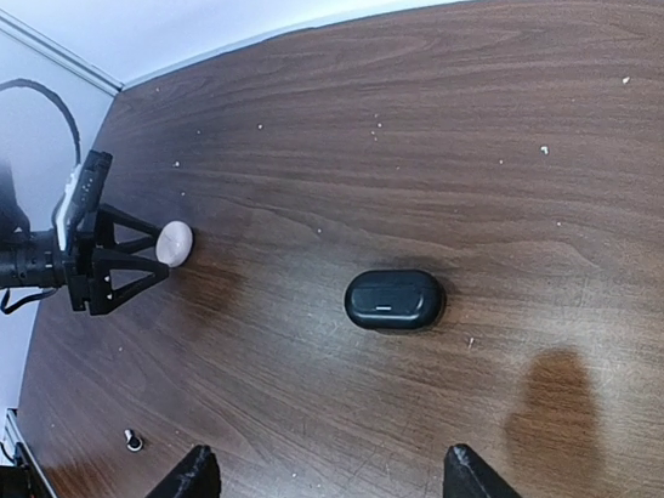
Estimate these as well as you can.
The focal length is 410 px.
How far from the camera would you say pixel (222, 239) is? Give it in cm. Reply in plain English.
Measured from the camera, pixel (222, 239) is 38.9 centimetres away.
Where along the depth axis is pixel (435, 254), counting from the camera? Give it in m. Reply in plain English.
The z-distance from the camera to pixel (435, 254) is 0.272 metres.
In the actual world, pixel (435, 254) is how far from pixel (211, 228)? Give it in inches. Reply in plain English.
The vector from pixel (435, 254) to pixel (211, 228) has a length of 9.2 inches.
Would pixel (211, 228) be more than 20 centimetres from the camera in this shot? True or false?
True
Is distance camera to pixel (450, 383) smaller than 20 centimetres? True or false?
False
